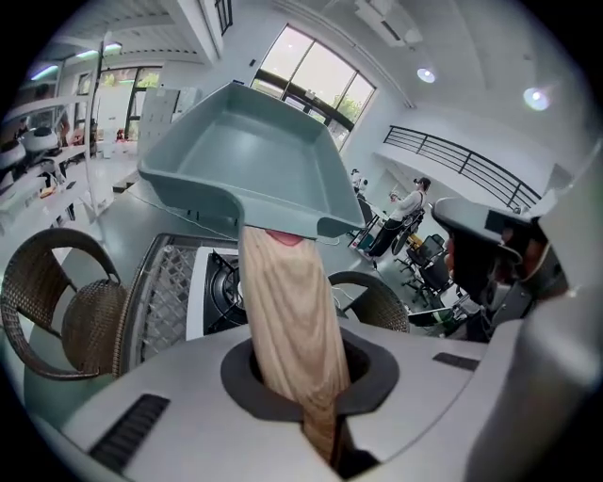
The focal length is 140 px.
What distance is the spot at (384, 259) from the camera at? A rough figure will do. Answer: Maybe 2.93 m.
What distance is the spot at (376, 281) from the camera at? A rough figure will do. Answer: Maybe 0.78 m.
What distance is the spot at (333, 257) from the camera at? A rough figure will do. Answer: Maybe 2.08 m.
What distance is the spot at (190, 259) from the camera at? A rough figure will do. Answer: Maybe 0.39 m.
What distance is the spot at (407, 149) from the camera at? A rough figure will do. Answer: Maybe 3.68 m.
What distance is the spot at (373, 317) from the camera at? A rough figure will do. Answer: Maybe 0.73 m.
